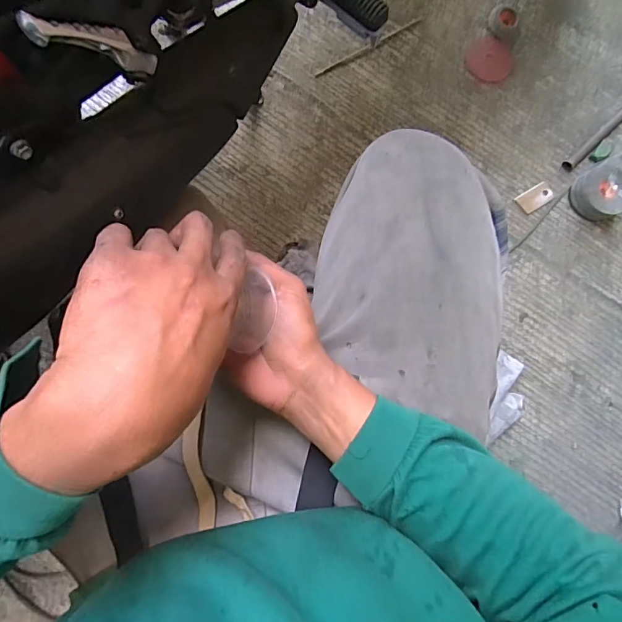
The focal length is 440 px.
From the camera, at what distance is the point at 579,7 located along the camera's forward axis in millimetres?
902

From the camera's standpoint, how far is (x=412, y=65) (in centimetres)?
85.8

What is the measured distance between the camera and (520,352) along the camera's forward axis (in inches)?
32.41

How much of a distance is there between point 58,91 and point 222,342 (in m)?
0.28

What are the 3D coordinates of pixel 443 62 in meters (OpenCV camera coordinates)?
(0.262, -0.490, 0.865)

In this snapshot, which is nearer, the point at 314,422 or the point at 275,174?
the point at 314,422

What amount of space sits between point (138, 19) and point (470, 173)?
12.97 inches

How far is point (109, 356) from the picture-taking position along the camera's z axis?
190mm

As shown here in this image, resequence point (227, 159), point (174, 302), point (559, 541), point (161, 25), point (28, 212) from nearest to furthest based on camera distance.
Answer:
point (174, 302), point (559, 541), point (28, 212), point (161, 25), point (227, 159)

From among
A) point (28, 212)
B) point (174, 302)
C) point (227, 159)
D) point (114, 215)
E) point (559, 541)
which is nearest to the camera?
point (174, 302)

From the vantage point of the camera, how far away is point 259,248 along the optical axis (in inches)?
31.32

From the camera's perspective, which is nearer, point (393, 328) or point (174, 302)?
point (174, 302)

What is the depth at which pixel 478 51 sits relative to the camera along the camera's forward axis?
34.52 inches

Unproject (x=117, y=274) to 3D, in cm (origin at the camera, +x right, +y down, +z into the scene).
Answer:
(-9.3, -1.8, 21.2)

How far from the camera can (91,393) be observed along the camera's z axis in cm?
18.1

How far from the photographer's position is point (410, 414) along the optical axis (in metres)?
0.33

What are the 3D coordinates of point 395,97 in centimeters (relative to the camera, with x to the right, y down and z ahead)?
(16.4, -41.4, 85.1)

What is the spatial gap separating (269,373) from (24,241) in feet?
0.72

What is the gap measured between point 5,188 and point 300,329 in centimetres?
25.5

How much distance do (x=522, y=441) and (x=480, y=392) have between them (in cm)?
51.2

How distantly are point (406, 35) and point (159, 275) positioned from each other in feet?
2.85

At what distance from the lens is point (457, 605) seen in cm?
25.4
